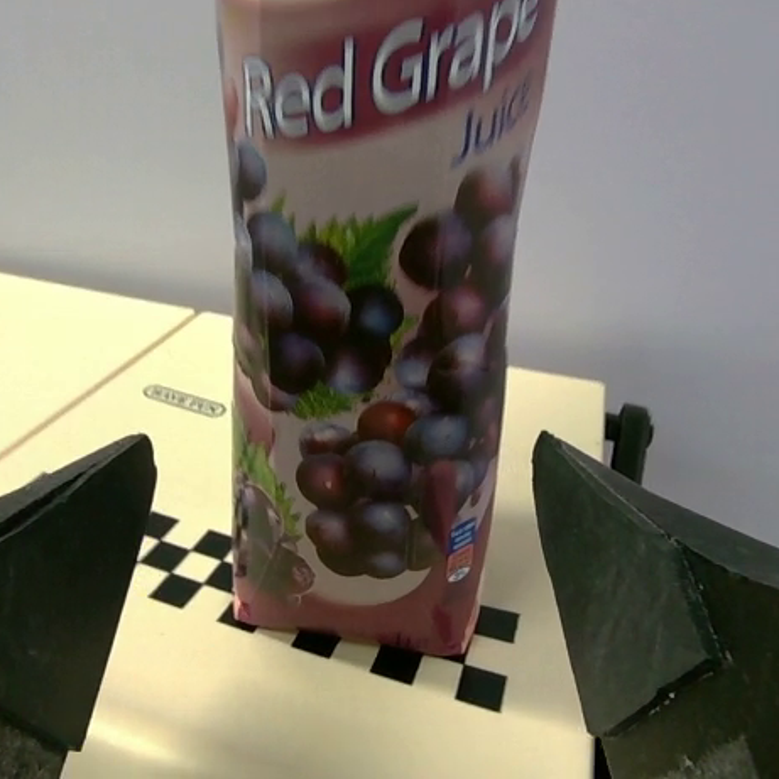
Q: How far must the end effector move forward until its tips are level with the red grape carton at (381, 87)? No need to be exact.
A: Roughly 3 centimeters ahead of the tips.
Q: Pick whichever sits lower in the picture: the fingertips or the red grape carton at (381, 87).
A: In the picture, the fingertips appear lower than the red grape carton at (381, 87).
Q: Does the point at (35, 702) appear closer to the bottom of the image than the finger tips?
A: Yes.
